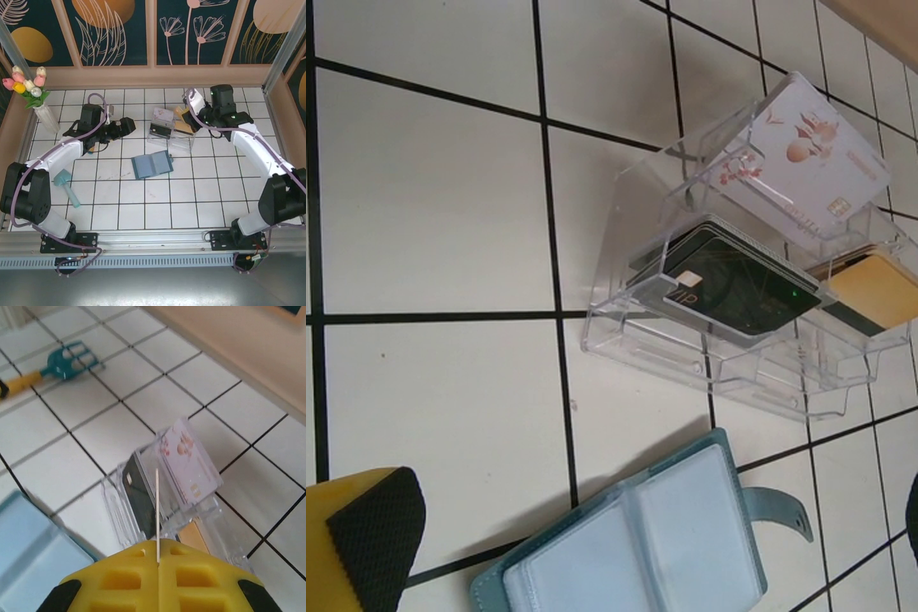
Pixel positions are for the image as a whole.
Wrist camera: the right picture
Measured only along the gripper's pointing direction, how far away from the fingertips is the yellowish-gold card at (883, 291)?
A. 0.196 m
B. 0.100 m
A
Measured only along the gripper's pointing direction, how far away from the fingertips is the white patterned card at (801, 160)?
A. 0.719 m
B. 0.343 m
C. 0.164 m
C
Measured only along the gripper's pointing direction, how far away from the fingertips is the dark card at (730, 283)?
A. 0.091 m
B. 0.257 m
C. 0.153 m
C
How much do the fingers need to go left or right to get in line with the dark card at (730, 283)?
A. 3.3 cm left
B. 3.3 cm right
B
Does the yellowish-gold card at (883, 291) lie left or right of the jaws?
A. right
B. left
A
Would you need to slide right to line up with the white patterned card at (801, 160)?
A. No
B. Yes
B
